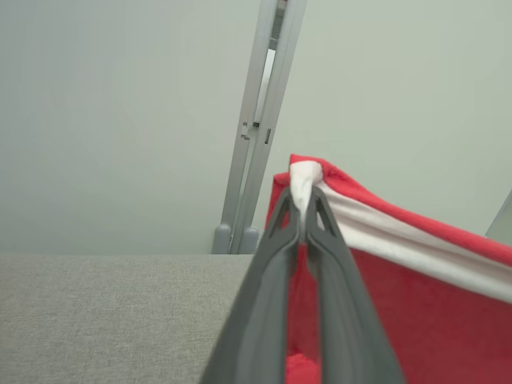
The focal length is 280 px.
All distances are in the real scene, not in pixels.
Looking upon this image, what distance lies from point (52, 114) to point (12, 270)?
31.7 cm

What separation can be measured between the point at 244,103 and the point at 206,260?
33.8 cm

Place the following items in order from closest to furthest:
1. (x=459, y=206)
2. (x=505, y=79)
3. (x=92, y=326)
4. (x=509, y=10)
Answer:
(x=92, y=326) < (x=509, y=10) < (x=505, y=79) < (x=459, y=206)

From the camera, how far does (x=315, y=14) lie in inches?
20.61

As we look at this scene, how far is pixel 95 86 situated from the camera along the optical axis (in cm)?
52.5

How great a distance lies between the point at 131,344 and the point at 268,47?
1.730ft

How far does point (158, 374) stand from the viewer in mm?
246

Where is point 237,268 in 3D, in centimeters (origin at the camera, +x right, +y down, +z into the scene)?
(-2.5, 10.6, 40.2)

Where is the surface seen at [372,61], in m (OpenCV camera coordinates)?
(0.262, -0.298, 0.585)

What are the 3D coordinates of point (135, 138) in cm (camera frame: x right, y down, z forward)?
(-23.6, -10.8, 58.0)

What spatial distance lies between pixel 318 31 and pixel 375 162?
1.178ft

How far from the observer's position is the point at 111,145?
57.9 cm

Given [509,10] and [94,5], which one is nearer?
[94,5]

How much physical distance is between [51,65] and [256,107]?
36.2 centimetres

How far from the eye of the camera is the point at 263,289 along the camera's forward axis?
65 millimetres

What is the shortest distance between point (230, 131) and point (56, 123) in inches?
12.52

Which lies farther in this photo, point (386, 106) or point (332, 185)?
point (386, 106)

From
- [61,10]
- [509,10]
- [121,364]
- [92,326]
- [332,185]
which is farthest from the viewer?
[509,10]

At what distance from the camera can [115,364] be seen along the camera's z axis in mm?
248

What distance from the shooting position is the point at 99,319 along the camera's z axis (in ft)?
0.94

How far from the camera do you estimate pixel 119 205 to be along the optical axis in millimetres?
639

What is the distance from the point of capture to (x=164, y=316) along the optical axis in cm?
29.9

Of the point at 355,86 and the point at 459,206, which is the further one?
the point at 459,206
